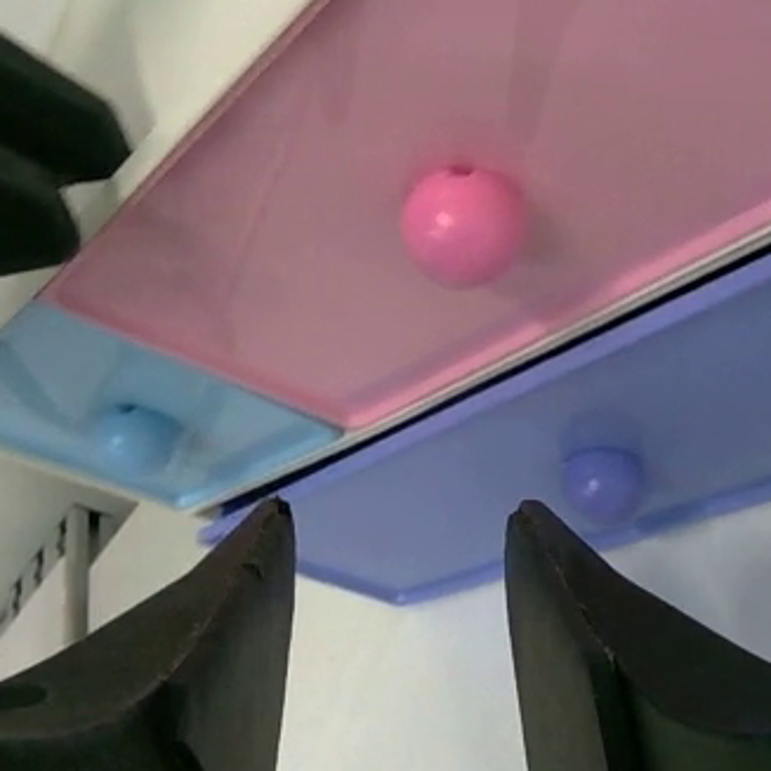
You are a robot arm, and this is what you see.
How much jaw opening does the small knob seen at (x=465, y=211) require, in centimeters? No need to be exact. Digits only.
2
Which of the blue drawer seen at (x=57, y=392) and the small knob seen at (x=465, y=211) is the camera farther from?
blue drawer
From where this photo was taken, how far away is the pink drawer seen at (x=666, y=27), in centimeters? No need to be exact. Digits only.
12
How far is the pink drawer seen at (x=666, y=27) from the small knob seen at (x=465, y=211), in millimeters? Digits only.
37
